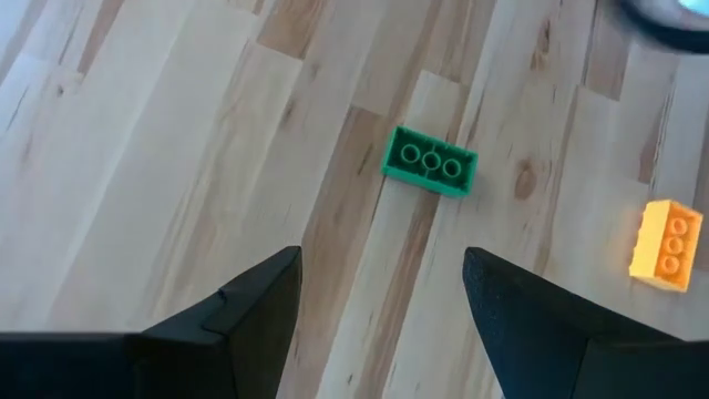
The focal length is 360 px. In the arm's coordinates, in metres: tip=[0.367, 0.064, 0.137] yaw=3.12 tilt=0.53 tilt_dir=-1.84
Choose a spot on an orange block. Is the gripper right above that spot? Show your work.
Orange block: pixel (668, 236)
Going straight down, the gripper lands at: (342, 264)
Error right in the image ≈ 0.254 m
Error up in the image ≈ 0.019 m
Image right, in the arm's axes = (cos(yaw), sin(yaw)) = (cos(3.12), sin(3.12)) = (-1.000, 0.022)
Image up, in the arm's axes = (-sin(yaw), cos(yaw)) = (-0.022, -1.000)
Move = error right × image right + error up × image up = 0.254 × (-1.000, 0.022) + 0.019 × (-0.022, -1.000) = (-0.254, -0.013) m
Target = tip + move = (0.367, 0.064) + (-0.254, -0.013) = (0.113, 0.051) m
Length of the move = √((-0.254)² + (-0.013)²) = 0.254 m
Lined up (within 0.02 m)? 0.254 ≥ 0.02, so no
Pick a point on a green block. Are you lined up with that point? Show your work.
Green block: pixel (427, 162)
Going straight down, the gripper lands at: (342, 264)
Error right in the image ≈ 0.060 m
Error up in the image ≈ 0.073 m
Image right, in the arm's axes = (cos(yaw), sin(yaw)) = (cos(3.12), sin(3.12)) = (-1.000, 0.022)
Image up, in the arm's axes = (-sin(yaw), cos(yaw)) = (-0.022, -1.000)
Move = error right × image right + error up × image up = 0.060 × (-1.000, 0.022) + 0.073 × (-0.022, -1.000) = (-0.062, -0.072) m
Target = tip + move = (0.367, 0.064) + (-0.062, -0.072) = (0.305, -0.008) m
Length of the move = √((-0.062)² + (-0.072)²) = 0.095 m
Lined up (within 0.02 m)? 0.095 ≥ 0.02, so no
